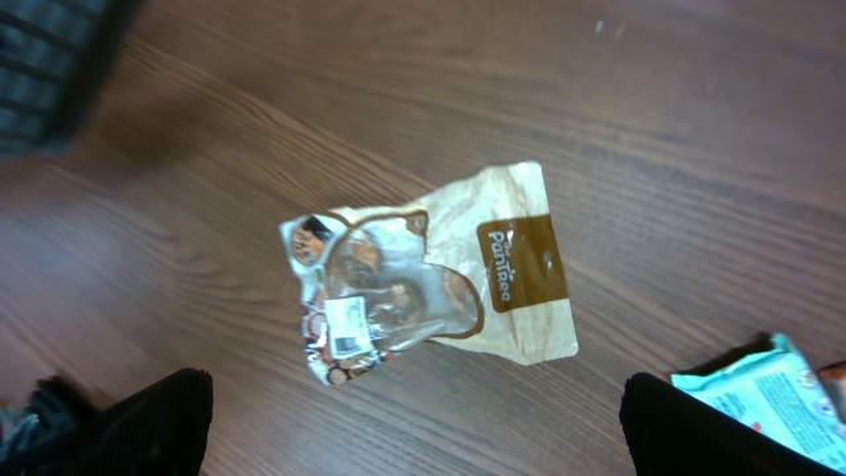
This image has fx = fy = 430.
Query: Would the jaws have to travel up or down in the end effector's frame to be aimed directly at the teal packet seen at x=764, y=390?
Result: It's down in the gripper's frame.
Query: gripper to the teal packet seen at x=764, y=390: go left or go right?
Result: Right for the teal packet seen at x=764, y=390.
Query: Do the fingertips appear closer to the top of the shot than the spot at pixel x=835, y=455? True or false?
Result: True.
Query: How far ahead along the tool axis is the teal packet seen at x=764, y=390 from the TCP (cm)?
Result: Approximately 14.3 centimetres.
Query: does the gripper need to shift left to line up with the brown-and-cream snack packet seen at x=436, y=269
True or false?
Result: false
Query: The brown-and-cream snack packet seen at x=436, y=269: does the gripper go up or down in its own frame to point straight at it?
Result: Shift down.
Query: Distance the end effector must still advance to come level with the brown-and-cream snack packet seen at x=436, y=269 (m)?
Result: Close to 0.231 metres.
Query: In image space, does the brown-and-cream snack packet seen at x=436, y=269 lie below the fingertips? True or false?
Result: False.
